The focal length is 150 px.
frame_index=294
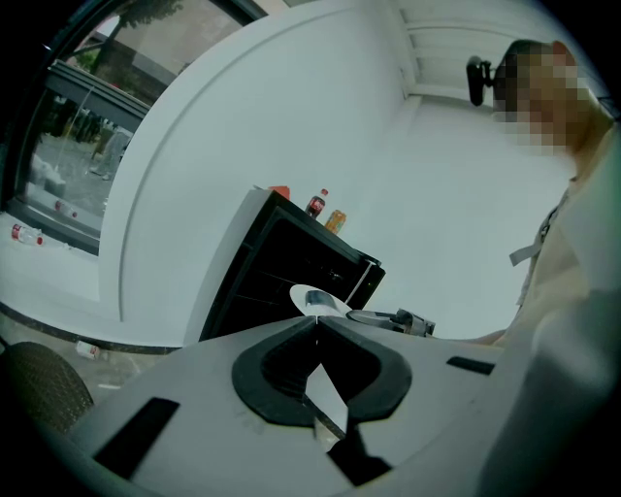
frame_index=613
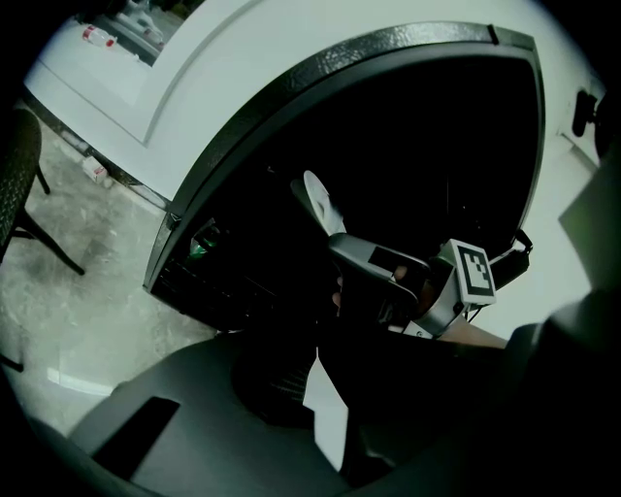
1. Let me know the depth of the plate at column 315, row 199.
18.8 cm
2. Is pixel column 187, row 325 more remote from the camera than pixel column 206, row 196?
Yep
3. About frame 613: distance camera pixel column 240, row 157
10.1 cm
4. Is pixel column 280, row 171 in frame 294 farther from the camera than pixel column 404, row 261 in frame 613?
Yep
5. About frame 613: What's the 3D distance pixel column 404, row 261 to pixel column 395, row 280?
1.9 cm
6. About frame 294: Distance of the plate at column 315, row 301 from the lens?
25.7 cm
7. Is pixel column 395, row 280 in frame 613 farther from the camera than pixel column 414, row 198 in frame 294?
Nope
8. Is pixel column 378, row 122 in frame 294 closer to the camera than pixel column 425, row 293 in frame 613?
Nope
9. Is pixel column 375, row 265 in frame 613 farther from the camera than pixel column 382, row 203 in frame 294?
Nope
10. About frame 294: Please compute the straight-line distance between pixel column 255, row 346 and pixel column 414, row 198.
99.5 cm
